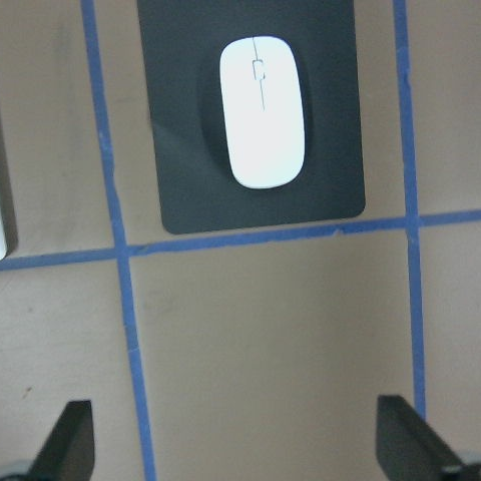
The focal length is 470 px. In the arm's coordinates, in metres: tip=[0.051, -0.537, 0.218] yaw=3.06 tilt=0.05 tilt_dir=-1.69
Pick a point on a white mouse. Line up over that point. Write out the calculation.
White mouse: at (259, 72)
Where the gripper would land: (212, 294)
Gap right in the image ≈ 0.036 m
Gap up in the image ≈ 0.168 m
Image right, in the arm's axes = (cos(yaw), sin(yaw)) = (cos(3.06), sin(3.06)) = (-0.997, 0.082)
Image up, in the arm's axes = (-sin(yaw), cos(yaw)) = (-0.082, -0.997)
Move = gap right × image right + gap up × image up = 0.036 × (-0.997, 0.082) + 0.168 × (-0.082, -0.997) = (-0.050, -0.165) m
Goal = tip + move = (0.051, -0.537) + (-0.050, -0.165) = (0.001, -0.702) m
Distance to move = √((-0.050)² + (-0.165)²) = 0.172 m
Lined up before moving (within 0.02 m)? 0.172 ≥ 0.02, so no
